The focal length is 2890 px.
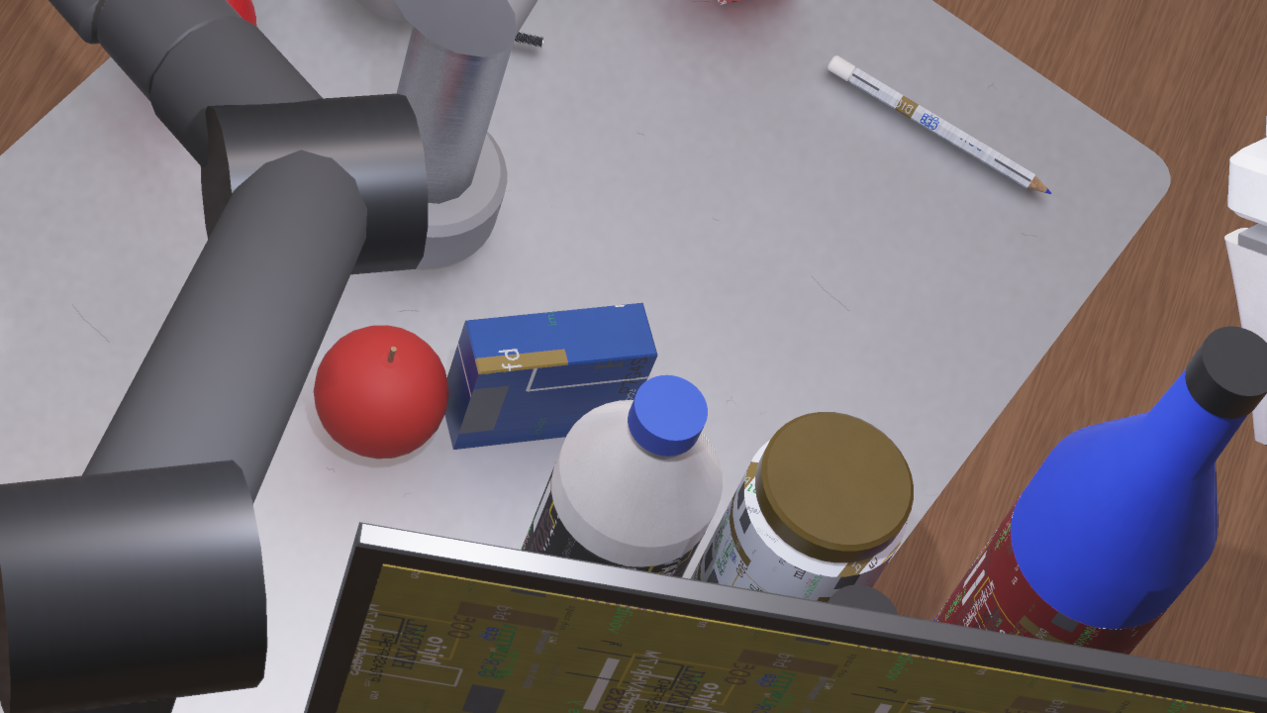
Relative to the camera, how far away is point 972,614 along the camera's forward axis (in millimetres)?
1230

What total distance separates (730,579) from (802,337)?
0.19 meters

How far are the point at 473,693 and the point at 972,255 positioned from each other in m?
0.61

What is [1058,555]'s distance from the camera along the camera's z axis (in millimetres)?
1151

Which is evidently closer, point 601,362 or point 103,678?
point 103,678

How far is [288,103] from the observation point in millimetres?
1056

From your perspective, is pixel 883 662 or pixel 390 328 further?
pixel 390 328

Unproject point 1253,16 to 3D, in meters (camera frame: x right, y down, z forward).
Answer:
(0.338, -0.185, 1.572)

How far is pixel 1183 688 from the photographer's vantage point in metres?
0.86

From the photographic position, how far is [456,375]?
1304 mm

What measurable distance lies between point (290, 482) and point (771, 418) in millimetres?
233

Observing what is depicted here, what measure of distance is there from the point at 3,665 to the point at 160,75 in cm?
32.9

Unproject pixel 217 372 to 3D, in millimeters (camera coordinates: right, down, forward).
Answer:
(-129, 5, 893)

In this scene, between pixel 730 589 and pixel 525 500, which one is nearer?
pixel 730 589

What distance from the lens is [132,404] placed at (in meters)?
0.88

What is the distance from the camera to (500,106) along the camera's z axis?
4.694 ft

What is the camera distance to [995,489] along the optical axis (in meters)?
1.38
